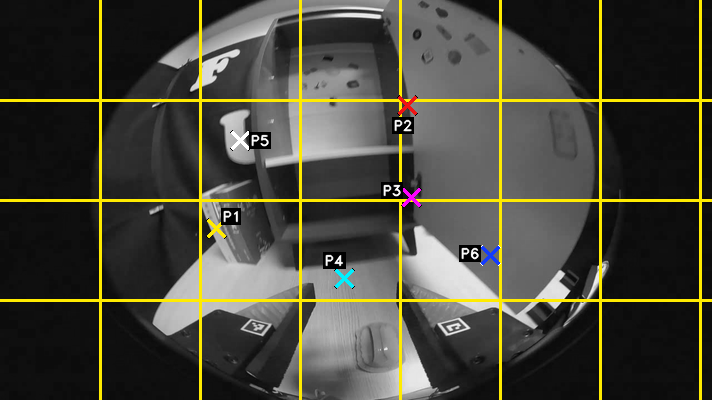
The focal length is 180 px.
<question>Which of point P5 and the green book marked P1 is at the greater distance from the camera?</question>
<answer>point P5</answer>
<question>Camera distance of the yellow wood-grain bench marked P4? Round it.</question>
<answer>approx. 40 cm</answer>
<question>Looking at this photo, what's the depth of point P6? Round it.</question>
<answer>approx. 18 cm</answer>
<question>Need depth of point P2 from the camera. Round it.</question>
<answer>approx. 38 cm</answer>
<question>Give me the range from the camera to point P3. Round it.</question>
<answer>approx. 45 cm</answer>
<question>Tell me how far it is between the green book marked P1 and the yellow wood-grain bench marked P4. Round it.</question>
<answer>approx. 42 cm</answer>
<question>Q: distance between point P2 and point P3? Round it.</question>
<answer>approx. 28 cm</answer>
